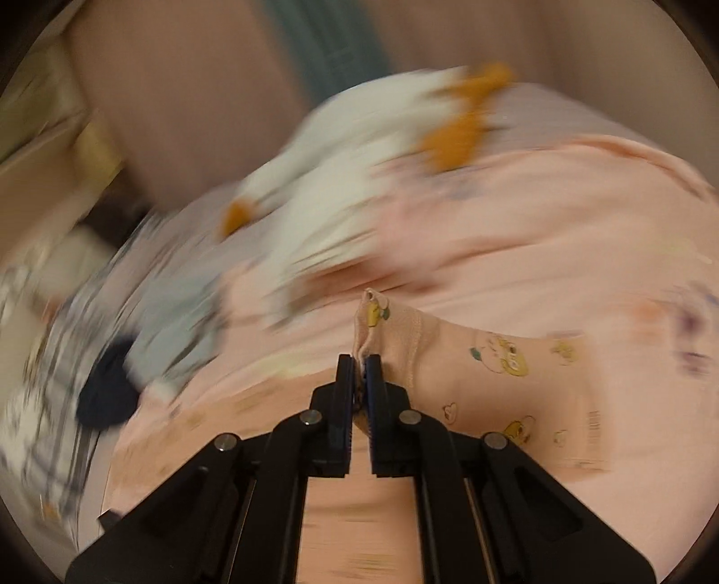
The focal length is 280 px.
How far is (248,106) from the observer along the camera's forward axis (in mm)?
859

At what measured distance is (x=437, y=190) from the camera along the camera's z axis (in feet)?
1.257

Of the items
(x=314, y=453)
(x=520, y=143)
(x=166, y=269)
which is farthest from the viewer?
(x=166, y=269)

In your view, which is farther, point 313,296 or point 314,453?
point 313,296

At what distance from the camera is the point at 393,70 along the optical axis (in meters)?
0.757

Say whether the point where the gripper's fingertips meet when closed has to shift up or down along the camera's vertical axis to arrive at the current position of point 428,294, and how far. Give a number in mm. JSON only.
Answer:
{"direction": "up", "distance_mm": 35}

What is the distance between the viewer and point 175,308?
0.473 metres

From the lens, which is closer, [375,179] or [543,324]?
[543,324]

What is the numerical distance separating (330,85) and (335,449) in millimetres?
1115

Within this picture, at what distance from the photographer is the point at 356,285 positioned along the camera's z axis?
0.361 metres

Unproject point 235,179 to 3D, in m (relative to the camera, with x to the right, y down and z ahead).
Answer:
(-0.569, -0.524, 1.091)

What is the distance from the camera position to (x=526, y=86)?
648 mm

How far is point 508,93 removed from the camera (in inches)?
24.82

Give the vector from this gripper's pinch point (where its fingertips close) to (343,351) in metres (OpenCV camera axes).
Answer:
(-0.021, 0.034, 0.205)

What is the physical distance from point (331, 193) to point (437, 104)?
1.215 feet

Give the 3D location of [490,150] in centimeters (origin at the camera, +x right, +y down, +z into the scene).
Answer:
(26.3, -29.1, 45.7)

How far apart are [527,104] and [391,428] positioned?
2.987ft

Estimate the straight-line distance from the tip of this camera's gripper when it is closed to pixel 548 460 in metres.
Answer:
0.169

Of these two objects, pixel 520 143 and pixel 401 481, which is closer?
pixel 401 481

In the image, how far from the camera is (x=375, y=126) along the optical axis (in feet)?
1.656

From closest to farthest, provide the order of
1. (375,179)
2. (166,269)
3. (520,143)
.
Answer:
(375,179)
(520,143)
(166,269)

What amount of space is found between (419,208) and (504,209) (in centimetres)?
12.3

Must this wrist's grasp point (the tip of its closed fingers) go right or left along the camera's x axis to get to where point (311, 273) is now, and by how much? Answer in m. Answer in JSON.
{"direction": "left", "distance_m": 0.060}

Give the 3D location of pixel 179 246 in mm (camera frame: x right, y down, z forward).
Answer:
(-665, -174, 846)

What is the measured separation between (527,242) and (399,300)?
194 millimetres

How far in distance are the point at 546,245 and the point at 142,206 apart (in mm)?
1607

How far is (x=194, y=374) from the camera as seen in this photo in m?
0.430
